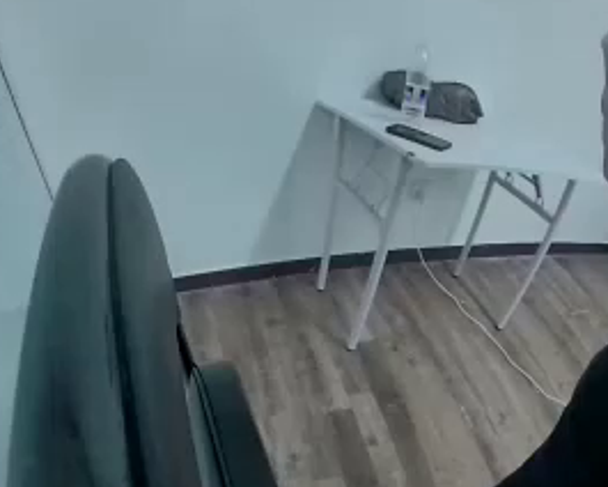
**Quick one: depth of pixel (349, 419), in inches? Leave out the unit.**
44.6

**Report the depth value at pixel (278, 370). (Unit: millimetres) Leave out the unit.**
1258

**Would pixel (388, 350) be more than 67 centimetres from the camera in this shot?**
yes

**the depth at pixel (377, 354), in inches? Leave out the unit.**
55.7

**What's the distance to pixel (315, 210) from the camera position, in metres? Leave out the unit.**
1.626

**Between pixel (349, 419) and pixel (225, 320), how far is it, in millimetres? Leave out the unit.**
647

